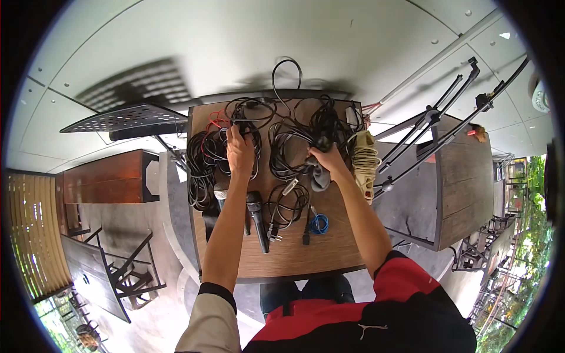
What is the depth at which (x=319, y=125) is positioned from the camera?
535 millimetres

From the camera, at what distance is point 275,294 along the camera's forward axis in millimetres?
585

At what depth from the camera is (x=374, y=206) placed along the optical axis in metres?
1.340

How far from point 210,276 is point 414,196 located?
5.643ft

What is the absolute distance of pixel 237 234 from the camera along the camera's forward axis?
347 mm

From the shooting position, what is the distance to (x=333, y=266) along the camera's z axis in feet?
1.856

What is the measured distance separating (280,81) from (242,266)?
60.6 cm

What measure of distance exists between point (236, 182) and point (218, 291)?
239mm

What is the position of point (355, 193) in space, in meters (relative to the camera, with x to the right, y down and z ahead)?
(0.163, 0.022, 0.382)

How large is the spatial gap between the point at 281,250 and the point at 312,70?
1.915 ft

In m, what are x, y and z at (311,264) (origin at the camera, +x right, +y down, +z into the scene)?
(0.099, 0.270, 0.556)

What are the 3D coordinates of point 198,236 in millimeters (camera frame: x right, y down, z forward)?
(-272, 171, 526)

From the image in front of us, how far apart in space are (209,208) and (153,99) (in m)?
0.462

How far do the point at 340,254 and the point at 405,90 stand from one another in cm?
66.5

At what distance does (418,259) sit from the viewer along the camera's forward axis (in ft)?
4.361

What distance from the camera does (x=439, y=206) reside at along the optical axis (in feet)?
2.003

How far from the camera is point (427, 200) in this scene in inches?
53.26

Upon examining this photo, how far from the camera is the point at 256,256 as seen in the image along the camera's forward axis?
0.543 meters
